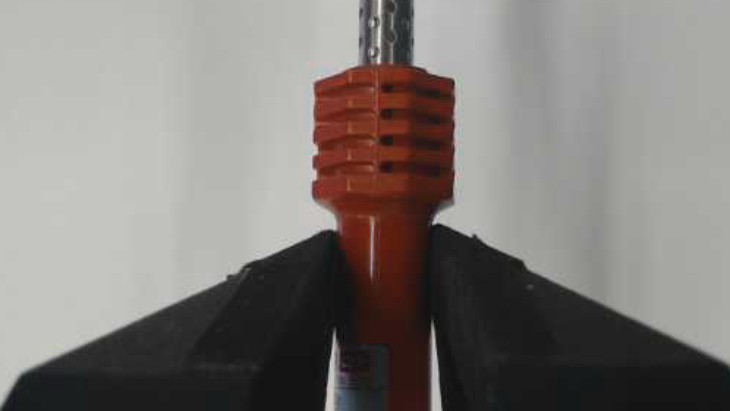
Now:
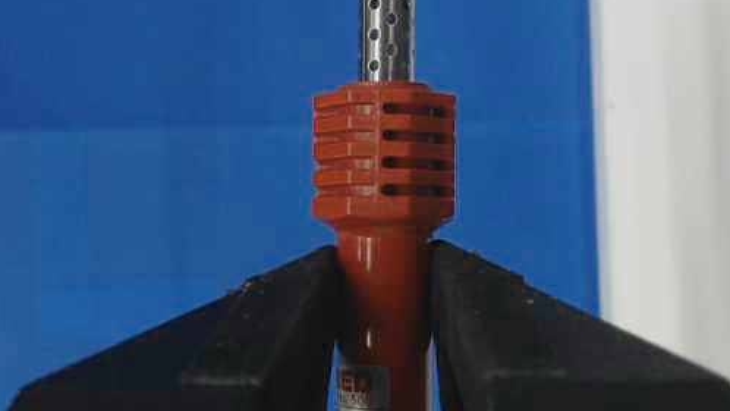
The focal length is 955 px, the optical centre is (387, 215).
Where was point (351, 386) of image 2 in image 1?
moved
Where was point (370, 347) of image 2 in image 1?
moved
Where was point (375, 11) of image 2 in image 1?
moved
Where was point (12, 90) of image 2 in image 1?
out of view
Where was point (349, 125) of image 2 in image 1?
moved
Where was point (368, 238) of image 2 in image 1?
moved
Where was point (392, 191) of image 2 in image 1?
moved
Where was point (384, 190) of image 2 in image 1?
moved
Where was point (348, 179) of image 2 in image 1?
moved
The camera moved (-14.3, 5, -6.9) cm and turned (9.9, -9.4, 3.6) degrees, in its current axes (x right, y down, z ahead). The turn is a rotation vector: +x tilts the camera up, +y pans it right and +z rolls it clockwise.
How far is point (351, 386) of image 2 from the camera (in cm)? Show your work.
Match in image 1: it moved, so can't triangulate
Depth ≈ 15.2 cm
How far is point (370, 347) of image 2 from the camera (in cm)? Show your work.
Match in image 1: it moved, so can't triangulate
Depth ≈ 15.1 cm
